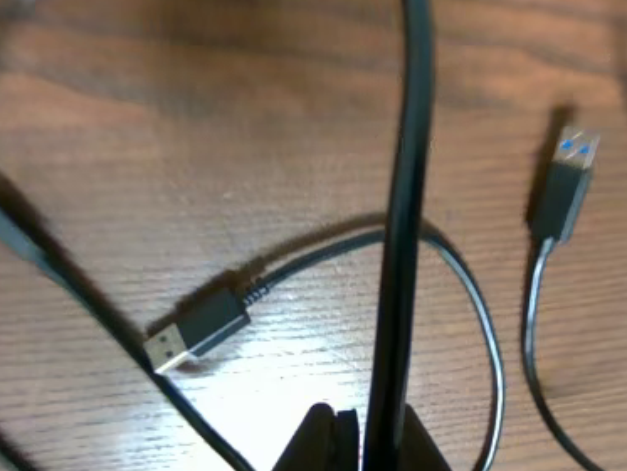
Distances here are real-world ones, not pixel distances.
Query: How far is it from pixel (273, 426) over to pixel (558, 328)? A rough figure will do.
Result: About 12 centimeters apart.
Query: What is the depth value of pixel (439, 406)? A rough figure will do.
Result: It's about 21 centimeters away.
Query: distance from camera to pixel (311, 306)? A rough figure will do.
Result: It's 19 centimeters away.
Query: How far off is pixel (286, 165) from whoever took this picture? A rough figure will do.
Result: The depth is 18 centimeters.
